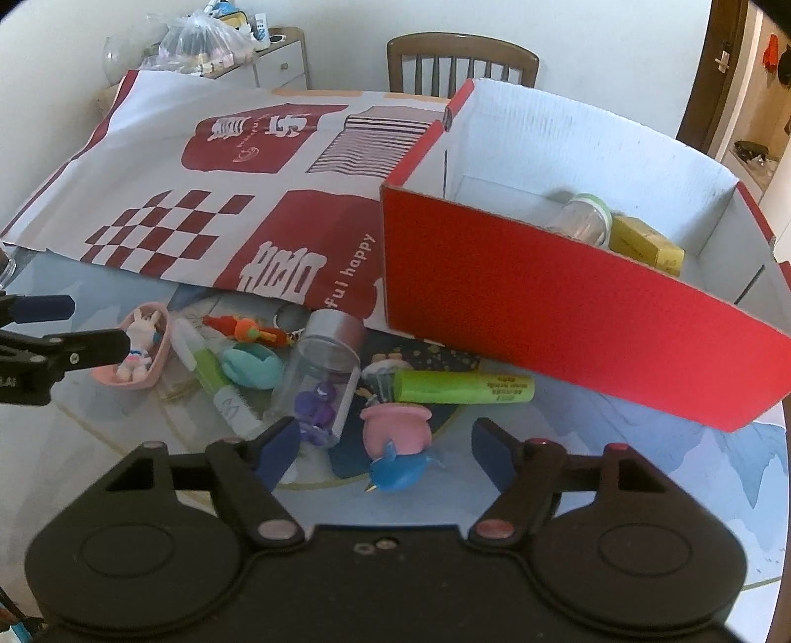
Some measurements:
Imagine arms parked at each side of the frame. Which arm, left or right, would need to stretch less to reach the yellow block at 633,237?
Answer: right
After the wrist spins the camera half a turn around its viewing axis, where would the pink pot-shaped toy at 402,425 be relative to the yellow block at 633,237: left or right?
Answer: right
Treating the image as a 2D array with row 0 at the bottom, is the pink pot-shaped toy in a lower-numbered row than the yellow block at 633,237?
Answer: yes
